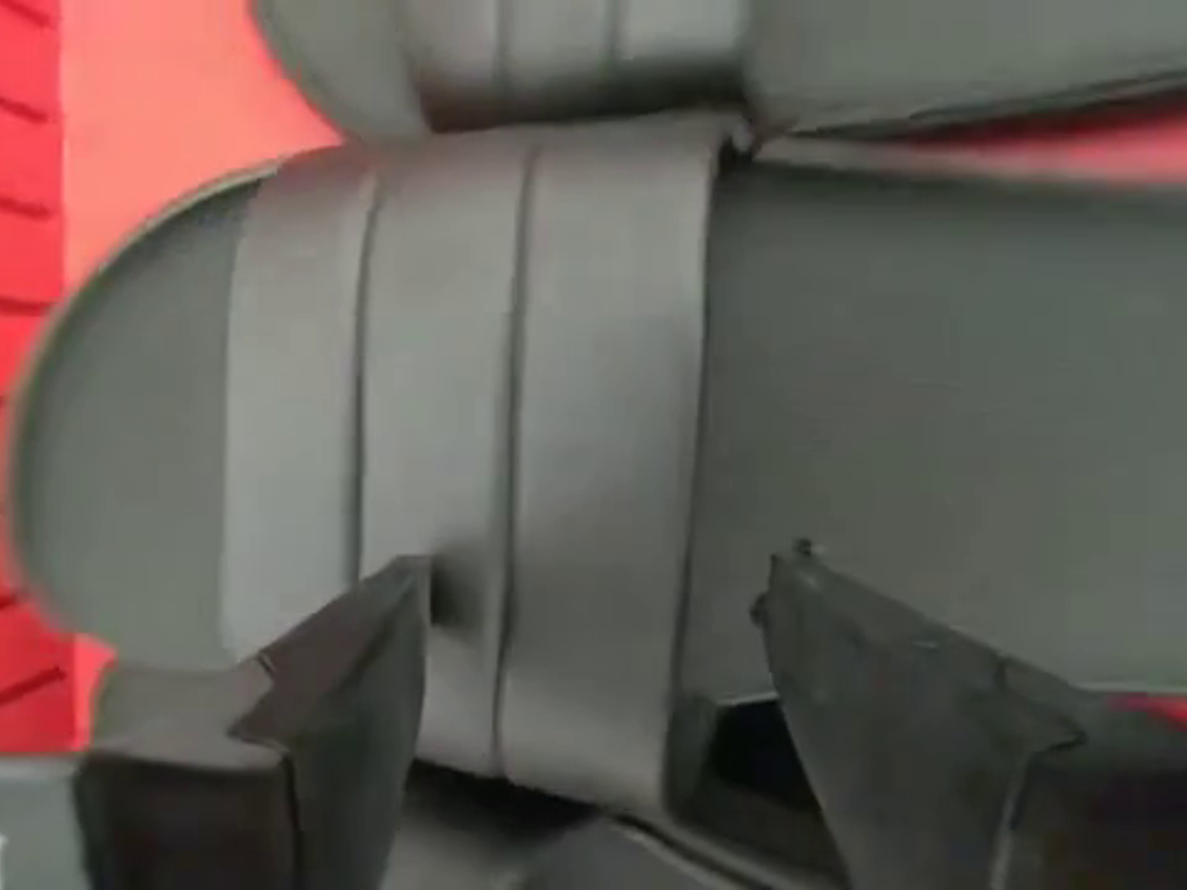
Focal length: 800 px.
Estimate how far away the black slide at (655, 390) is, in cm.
12.4
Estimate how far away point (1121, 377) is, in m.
0.170
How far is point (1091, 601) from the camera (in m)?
0.171
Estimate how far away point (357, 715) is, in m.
0.071
